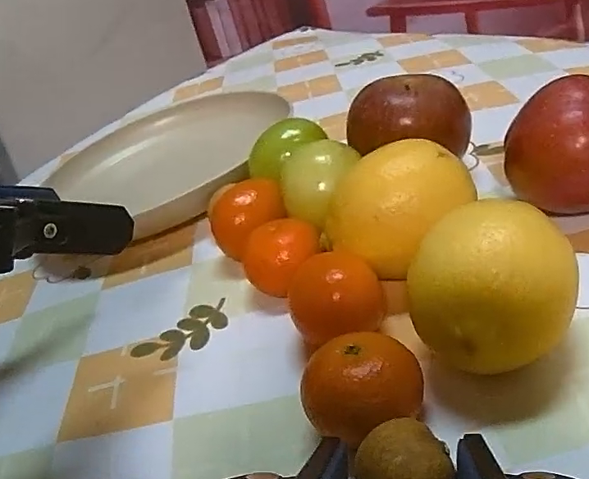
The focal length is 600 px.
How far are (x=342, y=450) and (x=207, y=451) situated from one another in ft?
0.310

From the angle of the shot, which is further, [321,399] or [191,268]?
[191,268]

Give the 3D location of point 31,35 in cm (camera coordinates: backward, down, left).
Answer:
(-124.3, -46.4, 60.4)

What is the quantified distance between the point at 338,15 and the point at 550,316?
0.875m

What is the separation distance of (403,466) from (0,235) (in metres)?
0.138

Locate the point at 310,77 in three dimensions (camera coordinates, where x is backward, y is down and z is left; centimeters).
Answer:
(-55.7, -15.0, -1.2)

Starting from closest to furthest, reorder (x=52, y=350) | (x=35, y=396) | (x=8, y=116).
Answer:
(x=35, y=396) < (x=52, y=350) < (x=8, y=116)

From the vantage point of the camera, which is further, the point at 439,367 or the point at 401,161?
the point at 401,161

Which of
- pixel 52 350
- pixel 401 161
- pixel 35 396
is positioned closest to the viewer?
pixel 401 161

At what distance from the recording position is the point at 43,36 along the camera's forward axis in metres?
1.247

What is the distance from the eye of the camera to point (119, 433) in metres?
0.227

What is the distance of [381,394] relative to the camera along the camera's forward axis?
172 millimetres

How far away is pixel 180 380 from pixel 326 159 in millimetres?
119

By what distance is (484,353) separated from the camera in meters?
0.176

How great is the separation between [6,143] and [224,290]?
1298 millimetres

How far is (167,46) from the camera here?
1.267 meters

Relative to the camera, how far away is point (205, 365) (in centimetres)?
24.7

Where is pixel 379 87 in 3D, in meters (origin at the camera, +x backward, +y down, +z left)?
(-0.308, -0.079, -0.042)

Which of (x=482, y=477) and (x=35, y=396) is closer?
(x=482, y=477)

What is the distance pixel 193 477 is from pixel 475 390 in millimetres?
101

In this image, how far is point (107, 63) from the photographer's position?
1.288 meters

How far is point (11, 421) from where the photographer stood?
10.00 inches

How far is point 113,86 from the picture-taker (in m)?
1.317
